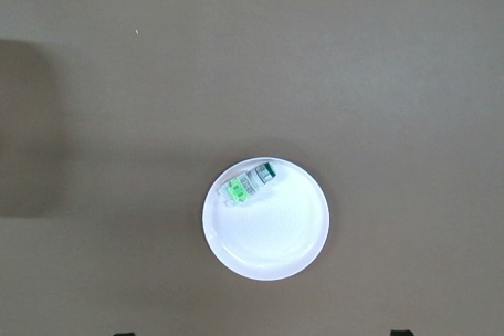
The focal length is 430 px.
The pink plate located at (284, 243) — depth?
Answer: 643 millimeters
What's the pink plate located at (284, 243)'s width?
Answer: 185 millimeters
